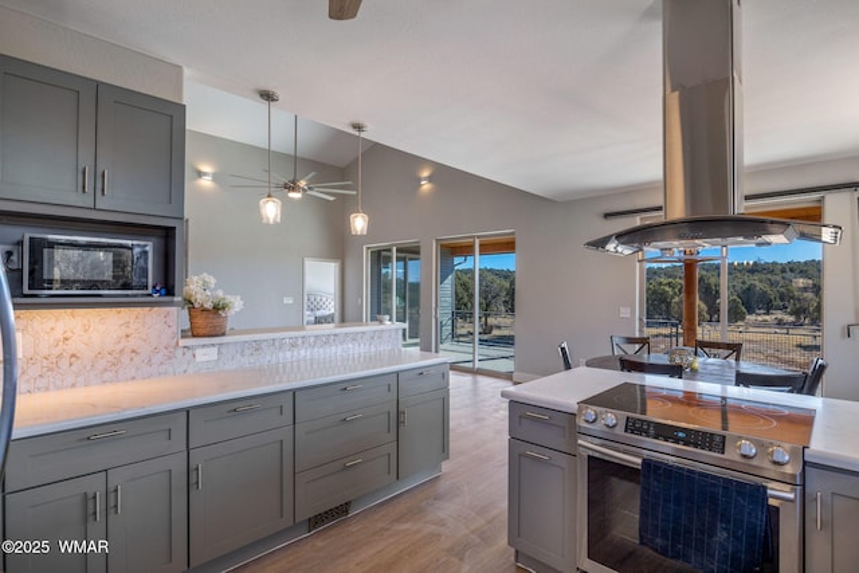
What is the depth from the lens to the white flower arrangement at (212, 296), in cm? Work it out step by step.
Edges: (183, 289), (243, 302)
Physical span across the line of sight ≈ 39.7 cm
Apparent span = √((243 - 183)² + (302 - 289)²) = 61 px
Focal length ≈ 410 px
Distance from the camera = focal length · physical span / apparent span = 410 · 39.7 / 61 = 266.8 cm
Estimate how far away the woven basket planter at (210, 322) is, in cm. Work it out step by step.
Edges: (189, 322), (227, 322)
Physical span across the line of sight ≈ 24.5 cm
Apparent span = 227 - 189 = 38 px
Distance from the camera = focal length · physical span / apparent span = 410 · 24.5 / 38 = 264.3 cm
